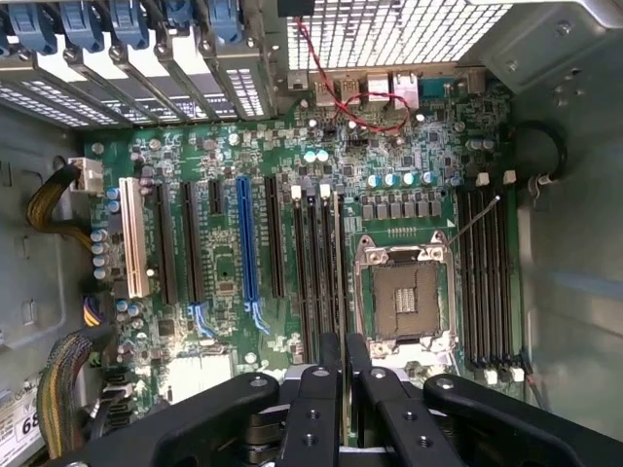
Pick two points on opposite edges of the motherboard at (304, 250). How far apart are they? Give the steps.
Actual span ≈ 31.9 cm
Edges: (94, 265), (516, 235)
Span in the image = sqrt((516 - 94)^2 + (265 - 235)^2) = 423 px
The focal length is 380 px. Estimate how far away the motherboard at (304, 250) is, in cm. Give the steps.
Depth = focal length * actual span / span in the image = 380 * 31.9 / 423 = 28.7 cm
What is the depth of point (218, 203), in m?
0.28
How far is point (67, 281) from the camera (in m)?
0.26
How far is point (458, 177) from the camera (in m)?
0.29
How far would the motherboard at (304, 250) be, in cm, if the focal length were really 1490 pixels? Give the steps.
Depth = focal length * actual span / span in the image = 1490 * 31.9 / 423 = 112.4 cm
